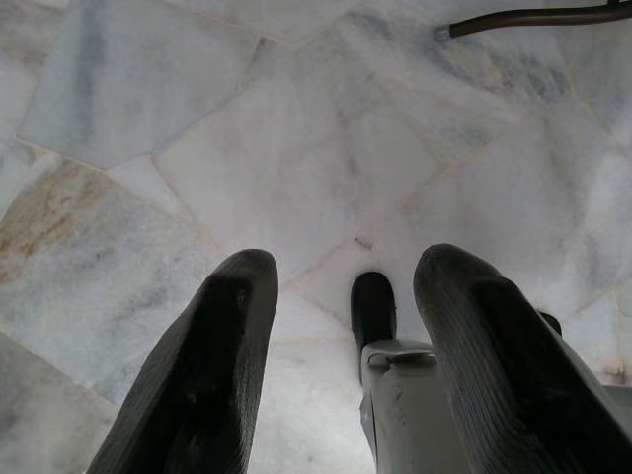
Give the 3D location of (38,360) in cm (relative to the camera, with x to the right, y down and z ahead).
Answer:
(-48.9, 21.4, 69.6)

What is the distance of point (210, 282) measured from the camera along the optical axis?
100 mm

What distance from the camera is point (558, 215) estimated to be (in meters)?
0.68

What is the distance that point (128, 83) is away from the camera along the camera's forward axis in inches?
28.01

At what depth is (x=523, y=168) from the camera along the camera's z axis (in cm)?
68.3

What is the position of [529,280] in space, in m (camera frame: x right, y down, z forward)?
(0.354, 0.073, 0.675)

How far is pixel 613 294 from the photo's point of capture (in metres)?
0.67

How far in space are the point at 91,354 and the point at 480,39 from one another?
2.844 feet

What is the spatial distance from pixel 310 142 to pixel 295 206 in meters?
0.11

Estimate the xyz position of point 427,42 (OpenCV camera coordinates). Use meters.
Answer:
(0.187, -0.339, 0.696)

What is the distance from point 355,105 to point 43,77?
561 mm

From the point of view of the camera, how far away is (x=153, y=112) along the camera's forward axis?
0.71 meters

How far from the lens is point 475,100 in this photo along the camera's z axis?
0.69 metres

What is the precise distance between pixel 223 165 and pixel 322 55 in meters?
0.26

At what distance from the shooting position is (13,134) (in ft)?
2.35

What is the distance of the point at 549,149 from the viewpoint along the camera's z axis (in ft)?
2.25

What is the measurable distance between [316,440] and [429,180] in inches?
18.74

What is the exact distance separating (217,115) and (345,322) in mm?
420
